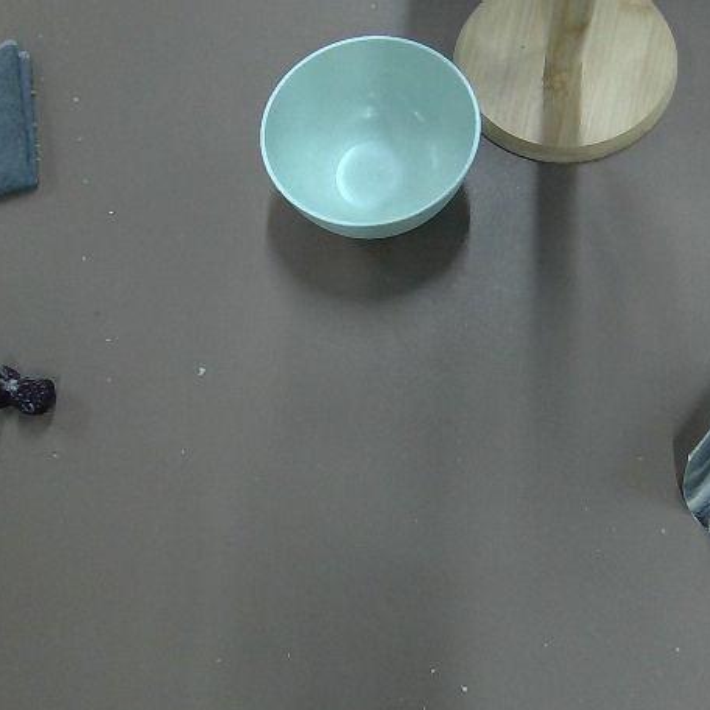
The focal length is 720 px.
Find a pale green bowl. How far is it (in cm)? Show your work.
Pixel: (372, 123)
Endpoints: (297, 208), (446, 58)
Span in pixels = √((446 − 297)² + (208 − 58)²) = 211 px
Actual span ≈ 13.1 cm
Distance from the camera = focal length × actual span ÷ span in pixels = 720 × 13.1 ÷ 211 = 44.7 cm
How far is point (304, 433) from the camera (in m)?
0.45
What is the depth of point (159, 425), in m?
0.46
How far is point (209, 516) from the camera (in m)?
0.44
